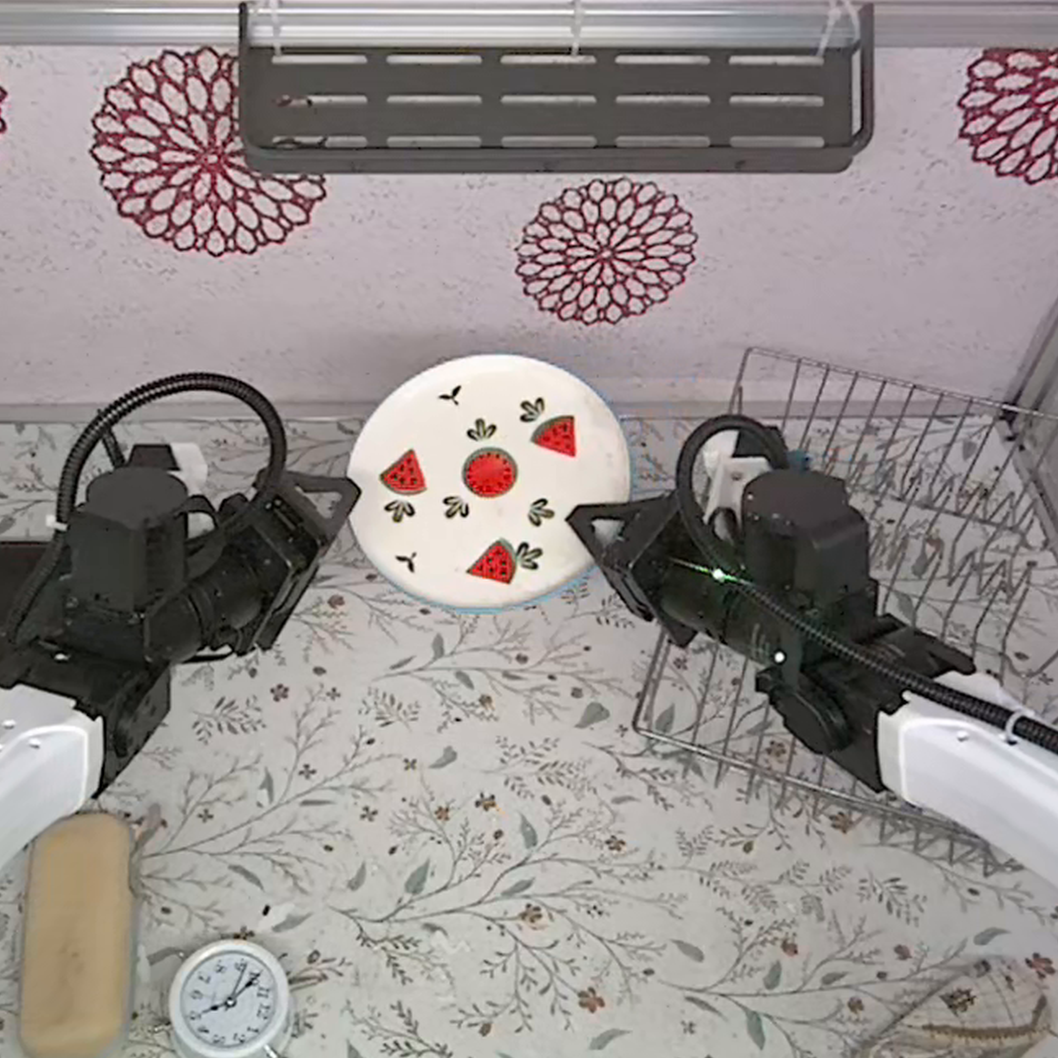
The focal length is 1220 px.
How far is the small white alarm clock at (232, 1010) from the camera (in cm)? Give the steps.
Edge pixels: (167, 1010), (296, 1010)
Physical span ~ 8.7 cm
Span in the image = 296 - 167 = 129 px
Depth = focal length * physical span / span in the image = 1220 * 8.7 / 129 = 82.3 cm
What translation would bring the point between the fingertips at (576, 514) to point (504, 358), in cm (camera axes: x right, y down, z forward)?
-4.7, -11.4, 3.5
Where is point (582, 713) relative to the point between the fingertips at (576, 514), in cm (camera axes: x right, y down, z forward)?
3.0, 16.6, 16.9
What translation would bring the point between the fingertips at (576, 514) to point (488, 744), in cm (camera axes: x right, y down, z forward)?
-5.1, 18.8, 15.1
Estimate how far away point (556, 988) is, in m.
0.88
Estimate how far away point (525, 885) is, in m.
0.92
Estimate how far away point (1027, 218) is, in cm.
111.8
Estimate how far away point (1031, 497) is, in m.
1.21
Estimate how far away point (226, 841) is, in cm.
95.1
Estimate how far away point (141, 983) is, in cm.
87.1
